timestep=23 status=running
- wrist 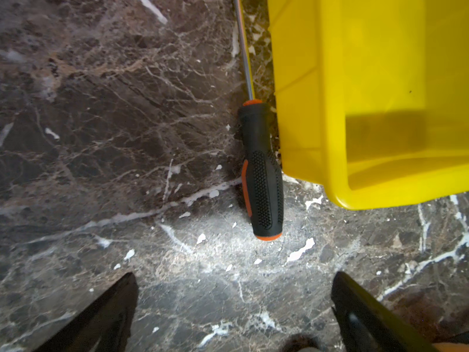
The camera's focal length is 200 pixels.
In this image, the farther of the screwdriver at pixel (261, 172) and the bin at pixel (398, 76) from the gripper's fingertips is the bin.
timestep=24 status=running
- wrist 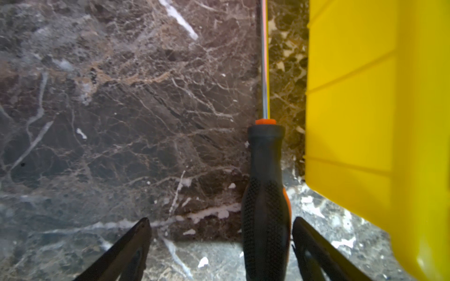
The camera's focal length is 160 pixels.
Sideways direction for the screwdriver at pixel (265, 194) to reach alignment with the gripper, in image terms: left.
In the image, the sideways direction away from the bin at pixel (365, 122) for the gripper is left.
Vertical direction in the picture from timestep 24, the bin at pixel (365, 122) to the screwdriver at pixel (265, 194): down.
